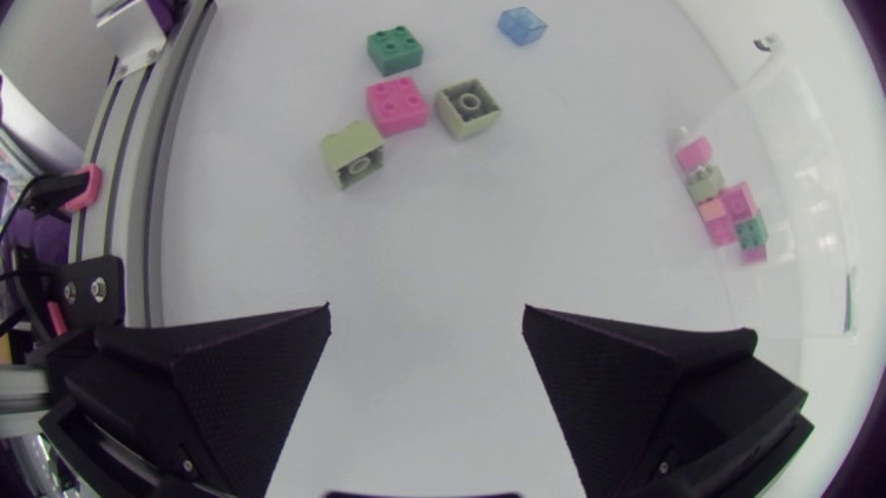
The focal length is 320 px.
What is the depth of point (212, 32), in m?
0.205
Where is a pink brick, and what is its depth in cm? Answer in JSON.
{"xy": [398, 108], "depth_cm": 18.2}
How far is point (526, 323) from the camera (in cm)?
10.2
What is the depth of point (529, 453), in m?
0.159
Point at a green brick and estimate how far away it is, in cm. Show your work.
Pixel: (352, 150)
Endpoints: (326, 167), (381, 137)
Apparent size = √((381 - 326)² + (167 - 137)²) = 63 px
Real size ≈ 3.3 cm
Depth = focal length × real size / apparent size = 320 × 3.3 / 63 = 16.8 cm
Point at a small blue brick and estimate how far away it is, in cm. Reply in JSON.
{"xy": [521, 25], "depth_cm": 22.2}
